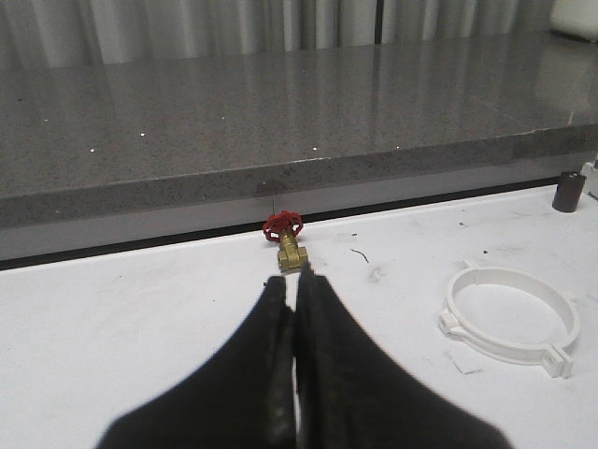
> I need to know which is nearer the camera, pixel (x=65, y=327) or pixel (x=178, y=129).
pixel (x=65, y=327)
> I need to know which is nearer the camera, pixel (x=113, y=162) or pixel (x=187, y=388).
pixel (x=187, y=388)
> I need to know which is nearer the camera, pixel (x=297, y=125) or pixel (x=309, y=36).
pixel (x=297, y=125)
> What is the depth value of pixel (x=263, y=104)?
78.8cm
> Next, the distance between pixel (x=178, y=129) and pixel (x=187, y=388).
66.0cm
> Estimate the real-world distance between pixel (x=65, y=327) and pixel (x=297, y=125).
40.5cm
